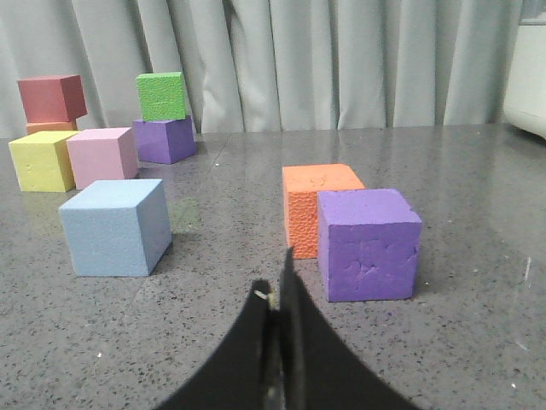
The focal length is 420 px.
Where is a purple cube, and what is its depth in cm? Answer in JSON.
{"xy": [368, 226], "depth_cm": 26.4}
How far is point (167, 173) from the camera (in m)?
0.563
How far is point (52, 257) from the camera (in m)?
0.363
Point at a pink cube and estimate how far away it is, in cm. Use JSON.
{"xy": [103, 154], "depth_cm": 50.2}
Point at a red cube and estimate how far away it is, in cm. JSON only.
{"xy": [52, 98], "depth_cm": 58.9}
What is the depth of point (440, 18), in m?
0.707
